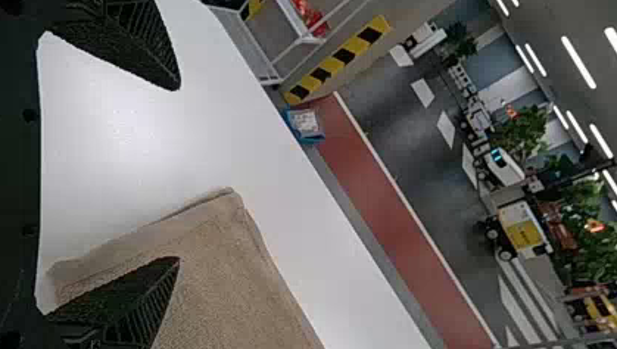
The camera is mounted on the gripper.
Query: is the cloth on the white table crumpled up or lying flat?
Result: it's lying flat on the table.
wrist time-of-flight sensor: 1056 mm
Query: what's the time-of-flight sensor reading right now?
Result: it reads 1056 mm
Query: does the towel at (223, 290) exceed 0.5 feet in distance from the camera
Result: Yes.
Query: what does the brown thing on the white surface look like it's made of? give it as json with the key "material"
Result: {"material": "fabric"}
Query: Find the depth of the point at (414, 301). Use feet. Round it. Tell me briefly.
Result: It's 7 feet away.
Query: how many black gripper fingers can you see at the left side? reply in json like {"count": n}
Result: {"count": 2}
